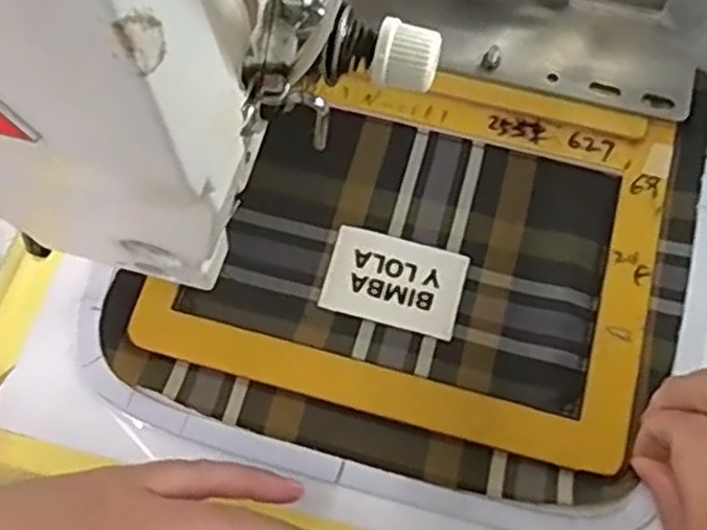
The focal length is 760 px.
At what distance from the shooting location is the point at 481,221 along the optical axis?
1.156 feet

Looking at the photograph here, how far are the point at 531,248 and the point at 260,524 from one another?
0.171 m

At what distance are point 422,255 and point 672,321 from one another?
0.114m

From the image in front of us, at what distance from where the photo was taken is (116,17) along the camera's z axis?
115 mm

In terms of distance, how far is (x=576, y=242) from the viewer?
349 millimetres

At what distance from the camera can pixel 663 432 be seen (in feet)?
0.942

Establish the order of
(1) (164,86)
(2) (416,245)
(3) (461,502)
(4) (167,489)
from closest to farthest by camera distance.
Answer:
1. (1) (164,86)
2. (4) (167,489)
3. (3) (461,502)
4. (2) (416,245)

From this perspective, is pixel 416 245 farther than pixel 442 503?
Yes

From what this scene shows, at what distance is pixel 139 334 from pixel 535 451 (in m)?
0.176

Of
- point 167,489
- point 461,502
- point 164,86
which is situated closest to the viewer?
point 164,86

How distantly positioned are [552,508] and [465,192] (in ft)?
0.473

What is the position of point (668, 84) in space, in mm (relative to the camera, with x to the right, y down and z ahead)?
(152, -87, 368)

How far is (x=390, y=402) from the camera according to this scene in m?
0.322

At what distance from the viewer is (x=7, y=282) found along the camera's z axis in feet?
1.123

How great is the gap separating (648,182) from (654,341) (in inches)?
2.99

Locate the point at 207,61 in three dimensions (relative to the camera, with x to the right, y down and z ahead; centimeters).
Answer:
(-2.9, -4.0, 15.1)

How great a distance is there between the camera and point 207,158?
16.3 cm

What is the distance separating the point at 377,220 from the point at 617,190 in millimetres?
113

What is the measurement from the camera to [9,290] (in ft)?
1.118

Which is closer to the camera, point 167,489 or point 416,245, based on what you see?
point 167,489

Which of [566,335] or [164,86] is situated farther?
[566,335]

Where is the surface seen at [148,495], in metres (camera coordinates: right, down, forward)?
(-0.071, 0.080, 0.262)

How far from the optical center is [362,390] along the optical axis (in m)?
0.324
